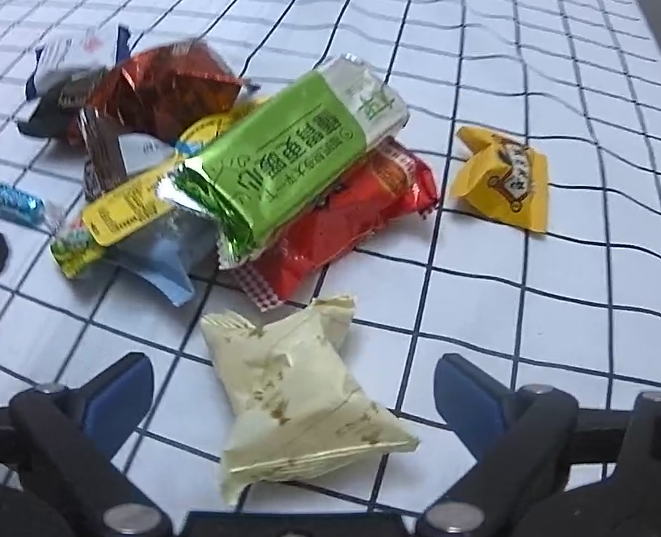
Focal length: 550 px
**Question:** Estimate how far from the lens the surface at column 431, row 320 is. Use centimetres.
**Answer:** That's 23.9 centimetres.

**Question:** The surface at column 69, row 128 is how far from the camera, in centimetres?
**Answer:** 27.8 centimetres from the camera.

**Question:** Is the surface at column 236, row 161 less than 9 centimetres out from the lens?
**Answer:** nope

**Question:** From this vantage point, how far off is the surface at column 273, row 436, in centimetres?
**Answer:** Somewhere near 16.7 centimetres.

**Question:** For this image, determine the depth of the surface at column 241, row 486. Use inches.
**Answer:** Roughly 6.7 inches from the viewpoint.

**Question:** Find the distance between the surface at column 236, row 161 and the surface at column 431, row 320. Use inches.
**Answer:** Best guess: 4.3 inches.

